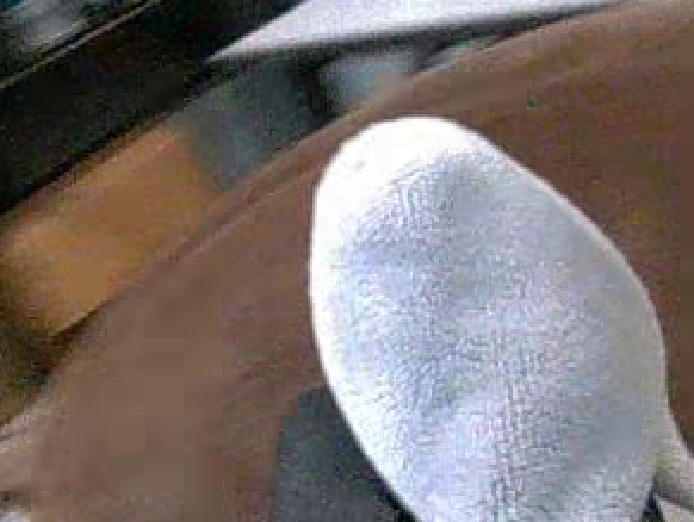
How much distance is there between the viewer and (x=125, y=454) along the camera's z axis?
26.79 inches

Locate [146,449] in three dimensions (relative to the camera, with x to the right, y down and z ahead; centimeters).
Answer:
(-14.3, 13.5, 68.1)

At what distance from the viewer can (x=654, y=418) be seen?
69 millimetres

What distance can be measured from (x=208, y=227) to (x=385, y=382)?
0.665m

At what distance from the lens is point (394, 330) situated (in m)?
0.069

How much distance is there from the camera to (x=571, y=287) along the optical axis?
69 mm

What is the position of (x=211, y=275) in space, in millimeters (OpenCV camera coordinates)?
(-98, 12, 699)

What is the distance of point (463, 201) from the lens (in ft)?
0.227

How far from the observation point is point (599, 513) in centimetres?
6.4

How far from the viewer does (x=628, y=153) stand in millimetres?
545

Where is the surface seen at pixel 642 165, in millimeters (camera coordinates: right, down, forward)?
(164, -52, 538)

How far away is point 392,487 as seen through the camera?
2.65 inches

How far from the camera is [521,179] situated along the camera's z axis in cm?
7.2

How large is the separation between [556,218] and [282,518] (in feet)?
0.099
